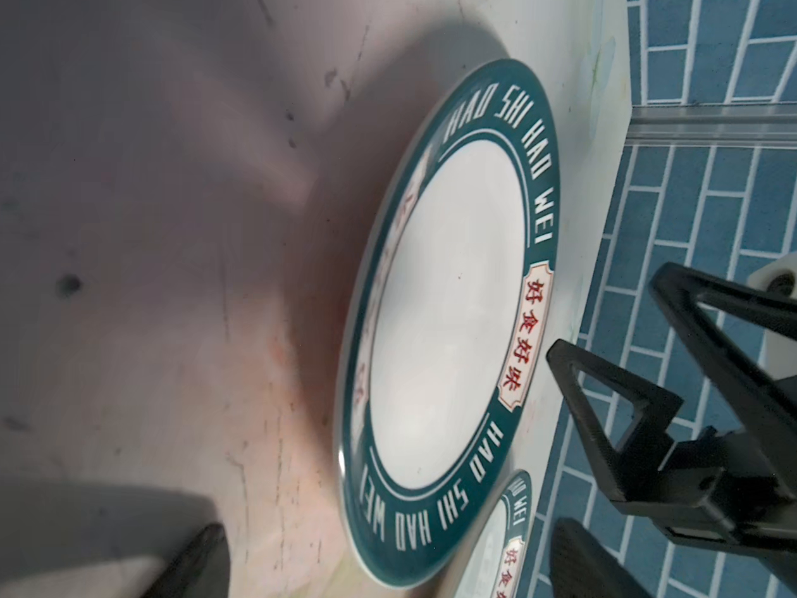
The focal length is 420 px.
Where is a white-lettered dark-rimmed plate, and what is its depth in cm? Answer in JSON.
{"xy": [449, 304], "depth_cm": 16.0}
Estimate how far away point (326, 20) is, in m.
0.091
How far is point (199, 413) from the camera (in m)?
0.084
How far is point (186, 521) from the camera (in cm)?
8.7
